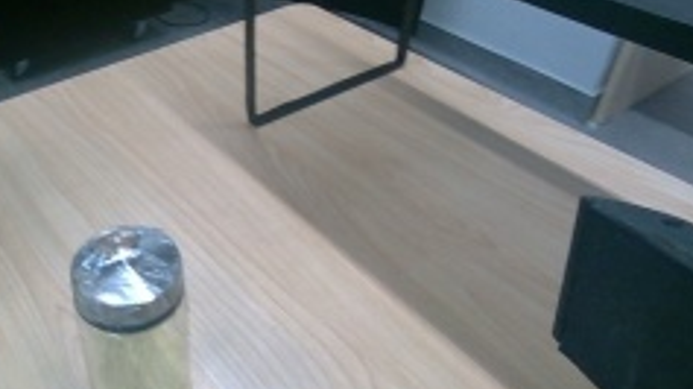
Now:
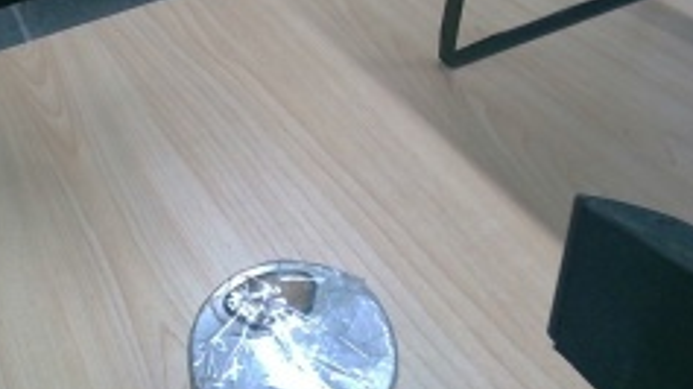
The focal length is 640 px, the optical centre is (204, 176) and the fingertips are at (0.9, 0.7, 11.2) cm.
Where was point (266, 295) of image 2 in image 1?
[112, 242]
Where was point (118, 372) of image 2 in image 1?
[28, 336]
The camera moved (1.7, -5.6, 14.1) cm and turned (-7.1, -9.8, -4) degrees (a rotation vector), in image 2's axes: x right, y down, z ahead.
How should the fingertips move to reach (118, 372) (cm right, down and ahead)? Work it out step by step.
Match in image 1: (28, 336)
Lens distortion: small
Without the rotation = (28, 336) rotated by (7.1, 9.8, 4) degrees = (137, 242)
Parallax in y = 242 - 372 = -130 px
Pixels from centre = 242 - 176 = 66 px
Depth = (focal length · move down - pixels from centre · move ahead) / parallax = (640 · (-5.6) - 66 · 14.1) / (-130) = (-3584 - 930.6) / (-130) = -4514.6 / (-130) = 34.7 cm
Right of the camera = (x - centre x) · depth / focal length = (118 - 204) · 34.7 / 640 = -4.7 cm
Down from the camera = (y - centre y) · depth / focal length = (372 - 176) · 34.7 / 640 = 10.6 cm
From the fingertips = (right, down, depth) - fingertips = (-4.7, 10.6, 34.7) - (0.9, 0.7, 11.2) = (-5.6, 9.9, 23.5) cm
Would closing now pinch that exact spot? no
